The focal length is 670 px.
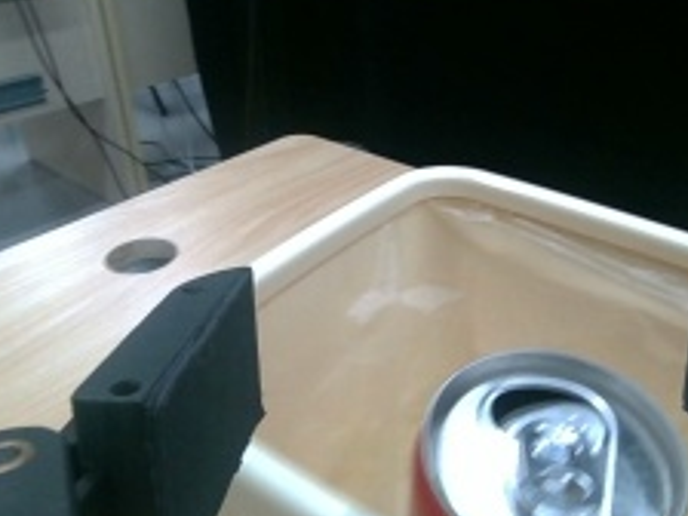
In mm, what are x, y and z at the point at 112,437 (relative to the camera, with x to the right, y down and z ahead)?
(-23, 18, 68)

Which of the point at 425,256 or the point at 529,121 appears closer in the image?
the point at 425,256

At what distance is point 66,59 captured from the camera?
1509 mm

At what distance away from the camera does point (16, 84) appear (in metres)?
1.458

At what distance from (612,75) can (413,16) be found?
0.442 meters

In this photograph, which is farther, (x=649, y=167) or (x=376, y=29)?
(x=376, y=29)

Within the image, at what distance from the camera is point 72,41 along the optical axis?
1504mm

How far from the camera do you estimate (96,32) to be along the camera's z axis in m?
1.531

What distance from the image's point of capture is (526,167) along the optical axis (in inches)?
48.15

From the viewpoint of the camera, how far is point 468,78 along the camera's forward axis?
4.103 feet

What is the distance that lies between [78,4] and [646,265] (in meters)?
1.526

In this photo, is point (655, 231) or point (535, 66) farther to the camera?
point (535, 66)

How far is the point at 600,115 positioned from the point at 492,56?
23.5 centimetres

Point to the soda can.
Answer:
[554,477]

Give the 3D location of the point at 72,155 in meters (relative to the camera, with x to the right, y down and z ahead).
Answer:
(-0.721, -0.275, 1.850)

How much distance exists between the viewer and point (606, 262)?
0.755ft

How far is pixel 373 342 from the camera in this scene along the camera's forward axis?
25.0cm

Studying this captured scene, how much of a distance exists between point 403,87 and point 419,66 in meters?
0.069
